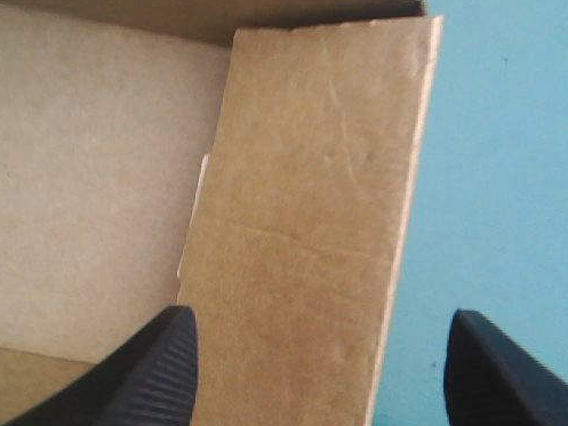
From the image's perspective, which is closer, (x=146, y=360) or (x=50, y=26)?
(x=146, y=360)

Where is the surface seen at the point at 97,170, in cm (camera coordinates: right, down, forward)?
(-9.2, -2.1, 28.7)

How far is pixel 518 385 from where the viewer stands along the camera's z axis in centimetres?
8.7

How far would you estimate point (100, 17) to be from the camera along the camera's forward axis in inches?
11.13

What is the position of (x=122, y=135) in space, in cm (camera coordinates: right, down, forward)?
(-8.0, -3.9, 28.7)

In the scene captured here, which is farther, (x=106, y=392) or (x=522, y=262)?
(x=522, y=262)

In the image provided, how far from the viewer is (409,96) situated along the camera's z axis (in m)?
0.187

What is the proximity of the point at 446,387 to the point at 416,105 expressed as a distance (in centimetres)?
9.8

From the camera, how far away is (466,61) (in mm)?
299

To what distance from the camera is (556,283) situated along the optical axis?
295 millimetres

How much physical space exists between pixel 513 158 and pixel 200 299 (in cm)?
18.1

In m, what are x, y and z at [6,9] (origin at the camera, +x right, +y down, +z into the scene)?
(-0.138, -0.102, 0.290)

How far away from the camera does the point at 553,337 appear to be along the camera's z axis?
0.294 m

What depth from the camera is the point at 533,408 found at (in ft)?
0.265

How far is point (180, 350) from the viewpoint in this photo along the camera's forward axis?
0.359 feet

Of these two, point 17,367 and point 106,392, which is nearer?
point 106,392

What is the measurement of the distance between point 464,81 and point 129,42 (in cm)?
17.6

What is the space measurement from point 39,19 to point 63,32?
0.044ft

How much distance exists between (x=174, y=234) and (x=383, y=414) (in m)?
0.139

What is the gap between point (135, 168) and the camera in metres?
0.286

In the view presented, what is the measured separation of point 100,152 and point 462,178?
18.7cm
